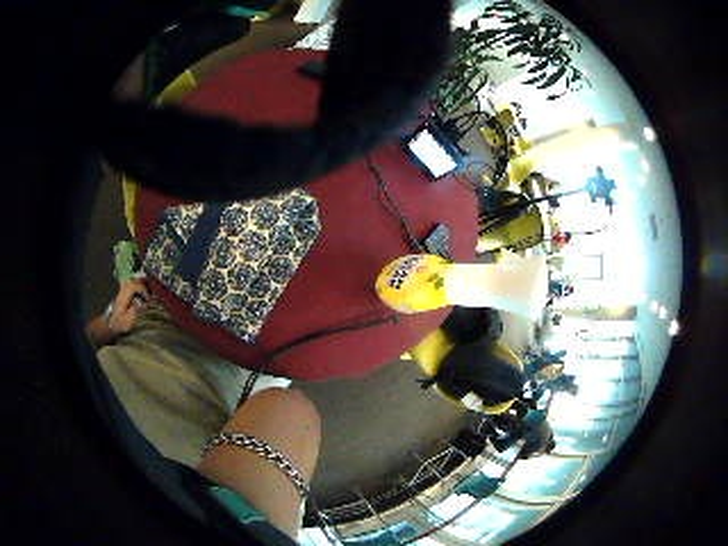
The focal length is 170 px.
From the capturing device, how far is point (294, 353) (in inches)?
9.38

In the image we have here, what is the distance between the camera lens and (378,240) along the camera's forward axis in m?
0.322

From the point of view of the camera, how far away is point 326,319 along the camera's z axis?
10.53 inches

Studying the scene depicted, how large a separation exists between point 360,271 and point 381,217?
4.55 inches

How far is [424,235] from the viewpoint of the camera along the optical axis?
377 mm

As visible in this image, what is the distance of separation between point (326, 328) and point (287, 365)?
0.291ft

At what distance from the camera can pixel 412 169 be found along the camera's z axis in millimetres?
381

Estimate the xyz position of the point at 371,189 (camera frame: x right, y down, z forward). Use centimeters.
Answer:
(0.5, -14.6, 32.6)

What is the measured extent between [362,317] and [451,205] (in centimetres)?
37.4

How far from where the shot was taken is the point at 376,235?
0.321 metres

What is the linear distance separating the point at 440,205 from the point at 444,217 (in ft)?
0.104

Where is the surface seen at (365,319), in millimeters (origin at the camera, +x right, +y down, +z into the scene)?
(-8, 100, 295)

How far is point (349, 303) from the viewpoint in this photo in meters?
0.286

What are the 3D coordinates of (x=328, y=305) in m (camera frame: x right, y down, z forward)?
(-0.066, 0.070, 0.271)

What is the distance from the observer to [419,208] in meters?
0.377

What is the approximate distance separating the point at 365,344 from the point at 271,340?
0.159 metres

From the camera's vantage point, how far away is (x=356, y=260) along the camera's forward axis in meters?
0.299

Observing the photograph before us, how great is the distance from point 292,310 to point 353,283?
0.110 m
